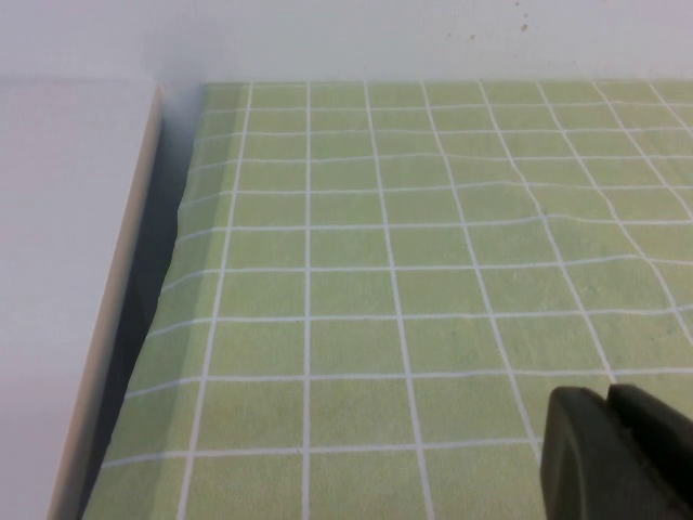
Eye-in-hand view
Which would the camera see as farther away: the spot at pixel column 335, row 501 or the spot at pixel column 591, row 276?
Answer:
the spot at pixel column 591, row 276
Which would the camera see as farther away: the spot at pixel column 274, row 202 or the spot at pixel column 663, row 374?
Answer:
the spot at pixel column 274, row 202
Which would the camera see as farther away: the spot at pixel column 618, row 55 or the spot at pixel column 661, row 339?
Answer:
the spot at pixel column 618, row 55
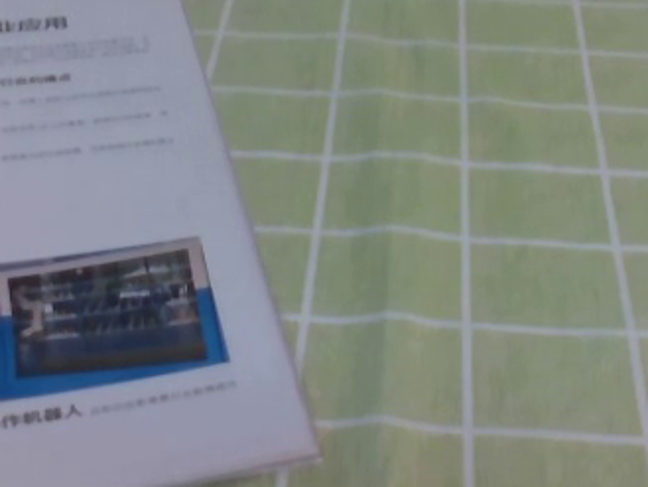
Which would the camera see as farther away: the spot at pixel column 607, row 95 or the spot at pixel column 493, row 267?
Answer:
the spot at pixel column 607, row 95
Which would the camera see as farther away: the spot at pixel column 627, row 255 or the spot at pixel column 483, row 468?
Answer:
the spot at pixel column 627, row 255
